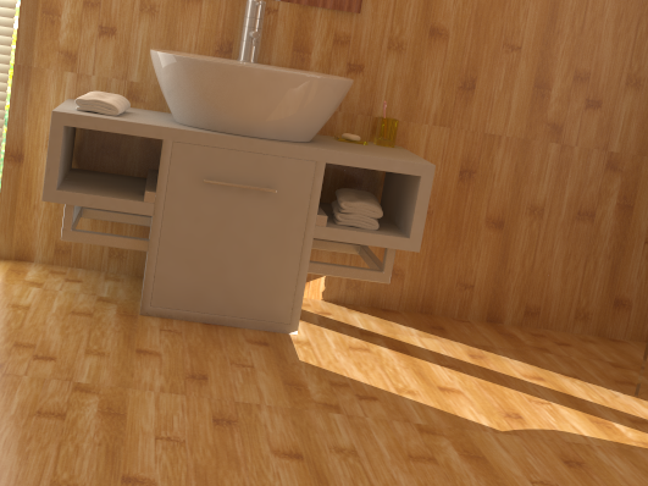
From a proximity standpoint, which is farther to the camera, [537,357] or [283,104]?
[537,357]

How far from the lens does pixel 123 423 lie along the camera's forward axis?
234cm

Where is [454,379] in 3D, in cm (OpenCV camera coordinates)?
(37, 39, 312)

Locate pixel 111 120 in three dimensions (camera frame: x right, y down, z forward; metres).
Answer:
(-0.61, -0.35, 3.09)

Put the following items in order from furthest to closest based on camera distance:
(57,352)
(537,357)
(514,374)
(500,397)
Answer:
1. (537,357)
2. (514,374)
3. (500,397)
4. (57,352)

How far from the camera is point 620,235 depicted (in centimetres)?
390

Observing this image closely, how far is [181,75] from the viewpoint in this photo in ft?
10.3

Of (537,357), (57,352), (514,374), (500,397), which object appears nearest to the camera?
(57,352)

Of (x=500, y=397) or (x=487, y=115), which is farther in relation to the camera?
(x=487, y=115)

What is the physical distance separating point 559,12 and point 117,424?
219cm

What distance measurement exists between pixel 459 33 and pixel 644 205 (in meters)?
0.90

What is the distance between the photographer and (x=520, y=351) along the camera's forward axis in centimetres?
357

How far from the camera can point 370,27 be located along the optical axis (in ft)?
11.9

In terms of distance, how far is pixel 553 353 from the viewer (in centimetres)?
361

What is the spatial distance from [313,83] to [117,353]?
97 centimetres

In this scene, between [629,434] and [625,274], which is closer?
[629,434]

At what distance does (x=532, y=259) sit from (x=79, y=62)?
1.70m

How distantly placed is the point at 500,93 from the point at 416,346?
946 mm

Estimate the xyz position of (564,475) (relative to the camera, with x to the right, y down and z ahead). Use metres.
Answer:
(0.54, 0.53, 2.51)

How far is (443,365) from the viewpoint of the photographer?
3.24 metres

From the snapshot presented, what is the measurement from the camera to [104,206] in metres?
3.14

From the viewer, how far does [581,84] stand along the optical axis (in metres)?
3.78

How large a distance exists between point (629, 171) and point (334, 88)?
123 centimetres
